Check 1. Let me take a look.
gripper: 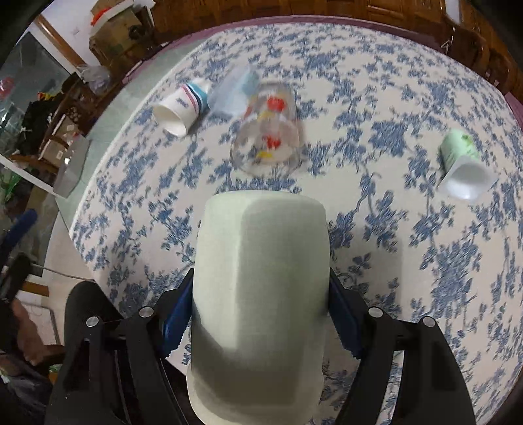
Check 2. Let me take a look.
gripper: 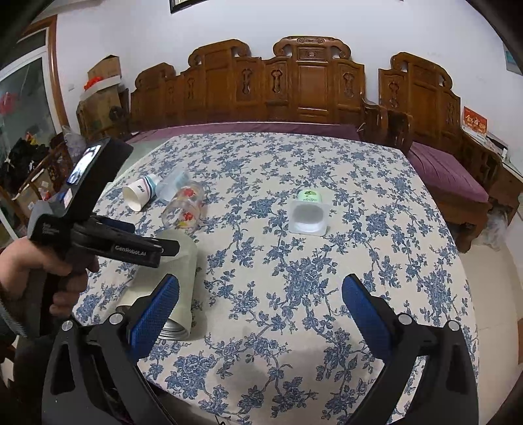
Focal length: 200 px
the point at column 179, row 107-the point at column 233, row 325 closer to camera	point at column 233, row 325
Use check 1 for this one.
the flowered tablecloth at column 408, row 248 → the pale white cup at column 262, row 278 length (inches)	6.2
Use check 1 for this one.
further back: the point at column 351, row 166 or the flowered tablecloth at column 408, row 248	point at column 351, row 166
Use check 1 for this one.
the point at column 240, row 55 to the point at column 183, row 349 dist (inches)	21.6
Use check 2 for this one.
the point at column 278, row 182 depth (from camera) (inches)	18.0
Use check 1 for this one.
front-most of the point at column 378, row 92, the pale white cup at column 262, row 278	pale white cup at column 262, row 278
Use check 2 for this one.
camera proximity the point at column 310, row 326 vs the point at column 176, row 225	point at column 310, row 326
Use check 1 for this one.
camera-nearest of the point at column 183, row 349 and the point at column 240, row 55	point at column 183, row 349
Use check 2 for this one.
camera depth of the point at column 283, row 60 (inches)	41.3
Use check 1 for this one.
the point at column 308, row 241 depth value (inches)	3.4
